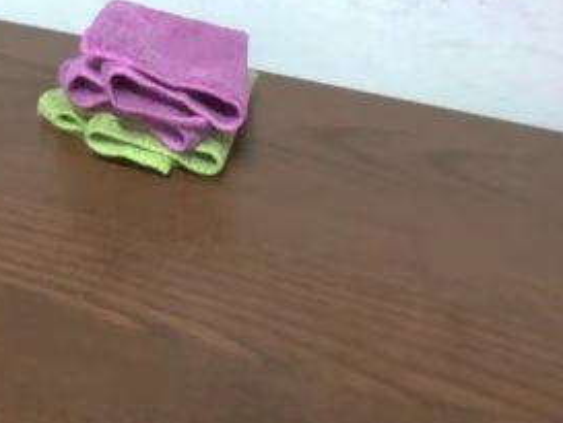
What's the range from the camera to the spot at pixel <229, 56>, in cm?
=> 48.9 centimetres
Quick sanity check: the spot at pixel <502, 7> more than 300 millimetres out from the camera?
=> yes
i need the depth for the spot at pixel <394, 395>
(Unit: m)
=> 0.327 metres
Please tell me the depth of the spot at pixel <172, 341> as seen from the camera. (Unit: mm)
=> 328 millimetres
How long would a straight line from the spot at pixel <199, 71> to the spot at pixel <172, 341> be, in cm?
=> 20.0 centimetres
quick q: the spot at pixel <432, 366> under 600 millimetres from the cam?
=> yes
